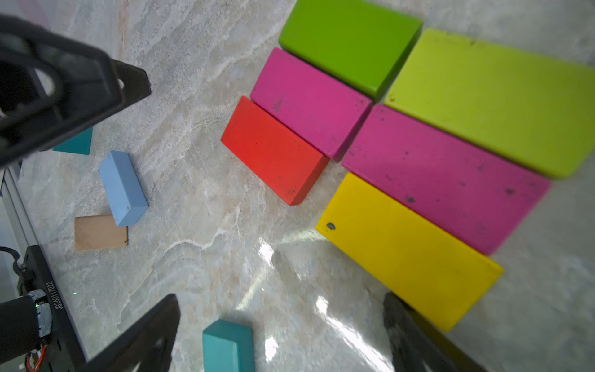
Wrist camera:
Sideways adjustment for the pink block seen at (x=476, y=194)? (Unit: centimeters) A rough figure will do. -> Right by 7 centimeters
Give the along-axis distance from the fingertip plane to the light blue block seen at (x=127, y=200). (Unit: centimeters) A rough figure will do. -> Approx. 9 centimeters
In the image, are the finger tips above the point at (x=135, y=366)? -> Yes
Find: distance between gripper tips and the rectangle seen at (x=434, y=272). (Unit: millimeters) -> Approx. 62 millimeters
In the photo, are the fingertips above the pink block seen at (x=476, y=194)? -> No
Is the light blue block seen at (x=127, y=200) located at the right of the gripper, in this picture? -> No
